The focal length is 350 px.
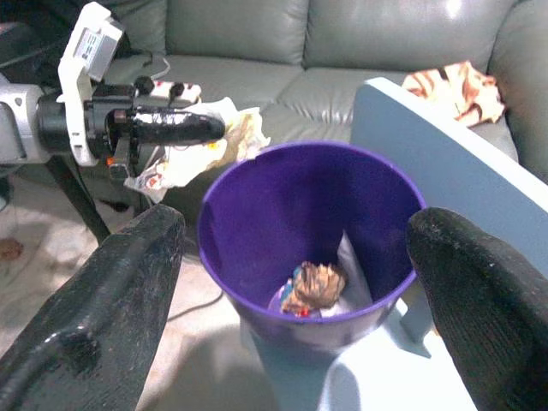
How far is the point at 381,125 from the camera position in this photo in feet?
1.738

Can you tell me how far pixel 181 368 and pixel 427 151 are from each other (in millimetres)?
775

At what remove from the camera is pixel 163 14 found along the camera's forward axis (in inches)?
46.32

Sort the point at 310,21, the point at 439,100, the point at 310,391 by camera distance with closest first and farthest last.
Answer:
the point at 310,391, the point at 439,100, the point at 310,21

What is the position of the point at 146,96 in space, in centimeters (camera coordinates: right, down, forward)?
(-34.7, -28.6, 96.2)

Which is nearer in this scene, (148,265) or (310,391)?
(148,265)

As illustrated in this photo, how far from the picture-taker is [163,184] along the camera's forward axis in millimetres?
322

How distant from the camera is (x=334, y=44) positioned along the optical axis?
99.1 centimetres

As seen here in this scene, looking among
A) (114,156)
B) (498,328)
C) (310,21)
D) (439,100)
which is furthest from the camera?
(310,21)

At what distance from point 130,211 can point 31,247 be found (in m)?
0.335

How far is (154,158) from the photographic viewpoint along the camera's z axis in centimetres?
35.8

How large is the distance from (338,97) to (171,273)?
86.8 centimetres

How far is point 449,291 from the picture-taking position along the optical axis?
0.266ft

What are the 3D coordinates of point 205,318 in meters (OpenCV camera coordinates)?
(-0.182, 0.325, 0.953)

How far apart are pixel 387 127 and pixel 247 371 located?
26.42 inches

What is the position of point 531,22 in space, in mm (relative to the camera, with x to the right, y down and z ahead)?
(617, -422, 834)

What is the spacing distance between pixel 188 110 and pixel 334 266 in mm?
430

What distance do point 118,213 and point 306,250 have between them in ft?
2.712

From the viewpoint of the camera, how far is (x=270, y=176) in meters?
0.536

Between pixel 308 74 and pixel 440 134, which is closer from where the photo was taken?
pixel 440 134

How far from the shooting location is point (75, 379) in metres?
0.055

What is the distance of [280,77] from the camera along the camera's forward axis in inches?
39.56

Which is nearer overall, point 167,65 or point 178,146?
point 178,146
